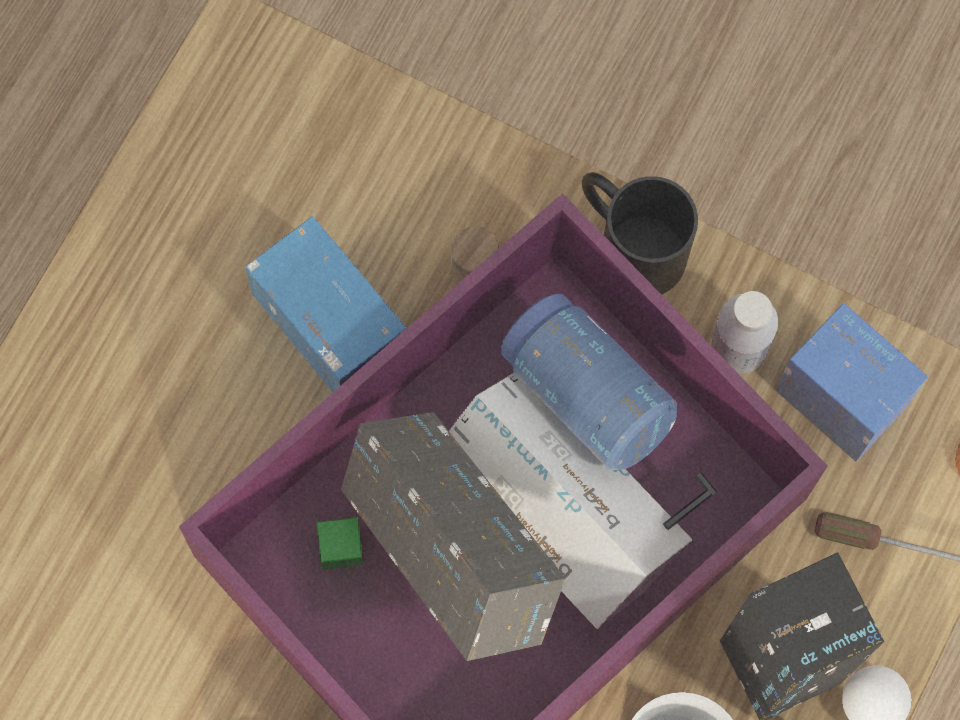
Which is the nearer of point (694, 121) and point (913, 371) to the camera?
point (913, 371)

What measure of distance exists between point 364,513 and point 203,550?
0.419 feet

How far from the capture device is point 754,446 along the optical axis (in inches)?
80.16

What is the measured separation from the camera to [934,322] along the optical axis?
2.882 m

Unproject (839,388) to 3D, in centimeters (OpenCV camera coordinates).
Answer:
(28.3, 2.2, 198.8)

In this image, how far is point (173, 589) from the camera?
203.6 centimetres

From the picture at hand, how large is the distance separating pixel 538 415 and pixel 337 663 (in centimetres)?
25.6

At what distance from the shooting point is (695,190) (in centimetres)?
292.1

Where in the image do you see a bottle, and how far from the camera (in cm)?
[745,331], 200.2 cm

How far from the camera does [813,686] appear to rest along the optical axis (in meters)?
1.908

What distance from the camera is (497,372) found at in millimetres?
2084

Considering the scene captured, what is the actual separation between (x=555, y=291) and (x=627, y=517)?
0.756 ft

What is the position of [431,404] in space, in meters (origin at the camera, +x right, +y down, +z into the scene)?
(-0.040, 0.037, 2.077)

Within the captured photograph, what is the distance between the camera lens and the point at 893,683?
6.470 ft

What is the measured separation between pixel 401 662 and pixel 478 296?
0.980 feet

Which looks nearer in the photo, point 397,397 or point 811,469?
point 811,469

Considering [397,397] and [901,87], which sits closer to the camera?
[397,397]

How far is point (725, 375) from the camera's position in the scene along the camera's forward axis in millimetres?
1965
